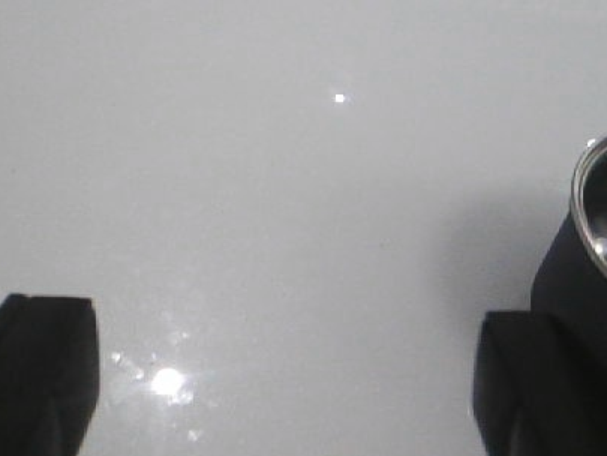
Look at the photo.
Compare the spot at pixel <561, 90> with the spot at pixel <345, 252>: which one is closer to the camera? Between the spot at pixel <561, 90> and the spot at pixel <345, 252>, the one more in the foreground is the spot at pixel <345, 252>.
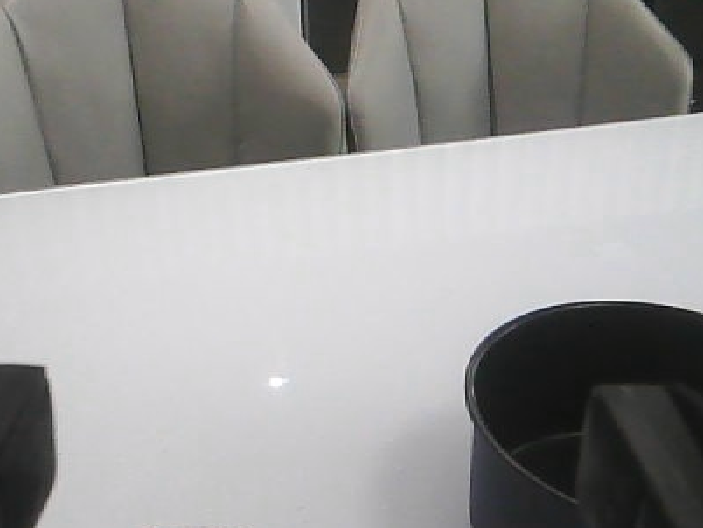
Compare the spot at pixel <210, 112> with the pot at <674, 359>: which one is closer to the camera? Between the spot at pixel <210, 112> and the pot at <674, 359>, the one more in the foreground is the pot at <674, 359>.
